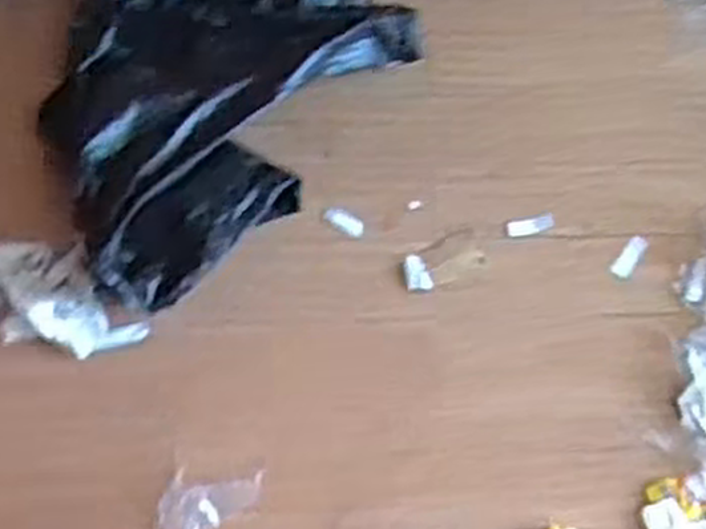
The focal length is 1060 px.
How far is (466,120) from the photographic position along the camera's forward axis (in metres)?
1.912

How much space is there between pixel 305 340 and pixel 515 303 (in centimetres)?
32.0

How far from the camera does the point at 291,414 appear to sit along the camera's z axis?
154.2 centimetres

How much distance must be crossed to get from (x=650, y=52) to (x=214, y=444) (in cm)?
102.1

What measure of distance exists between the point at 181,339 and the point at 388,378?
11.93 inches

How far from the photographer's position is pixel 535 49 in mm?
1917

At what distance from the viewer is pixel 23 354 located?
157.9cm

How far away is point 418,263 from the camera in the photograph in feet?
5.285

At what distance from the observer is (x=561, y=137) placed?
1897 mm

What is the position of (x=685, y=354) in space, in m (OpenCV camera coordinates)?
(0.486, 0.132, 1.528)

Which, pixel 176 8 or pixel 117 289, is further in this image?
pixel 176 8

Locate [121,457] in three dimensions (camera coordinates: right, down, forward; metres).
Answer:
(-0.316, 0.265, 1.522)

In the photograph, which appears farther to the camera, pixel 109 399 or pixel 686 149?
pixel 686 149

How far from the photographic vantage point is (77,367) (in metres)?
1.561

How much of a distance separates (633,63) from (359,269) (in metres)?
0.672

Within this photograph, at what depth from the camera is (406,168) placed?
1.900 m

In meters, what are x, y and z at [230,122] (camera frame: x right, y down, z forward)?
(-0.181, -0.211, 1.598)

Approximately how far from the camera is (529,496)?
58.55 inches

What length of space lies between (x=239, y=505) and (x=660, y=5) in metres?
1.121

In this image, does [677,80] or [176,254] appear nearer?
[176,254]

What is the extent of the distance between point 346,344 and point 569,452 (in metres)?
0.358
